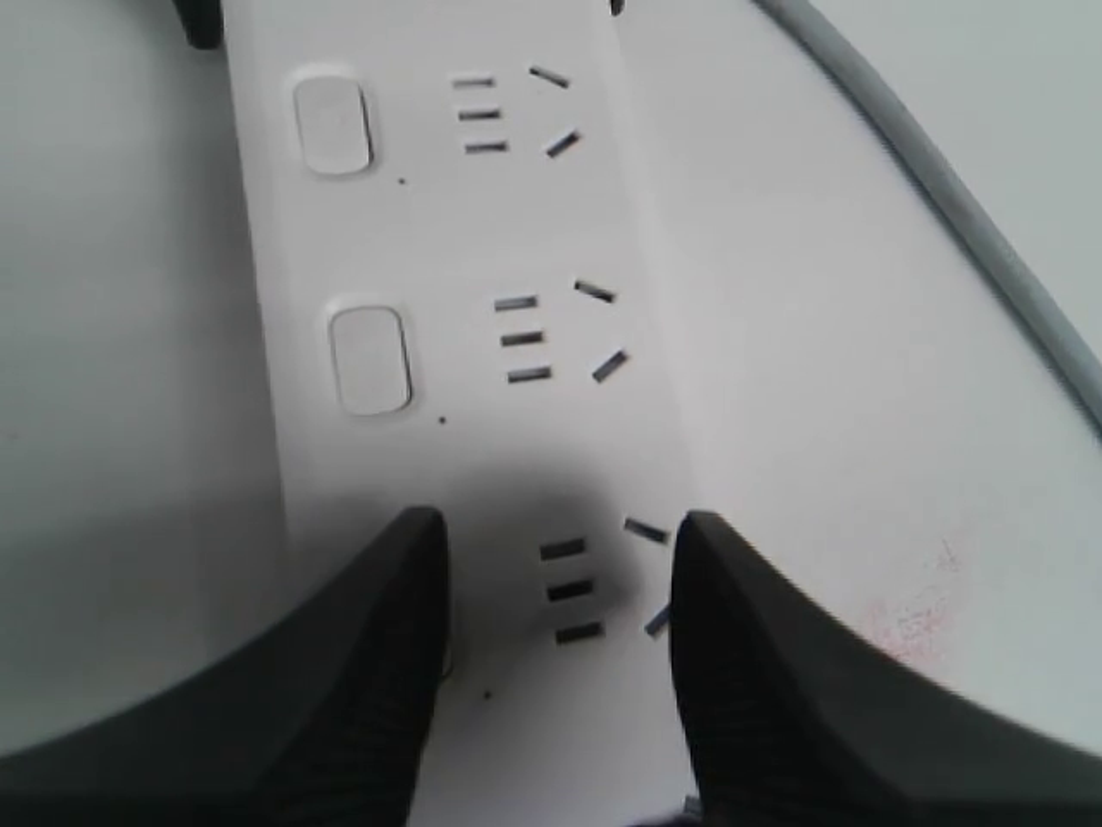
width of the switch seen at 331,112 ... 1 centimetre
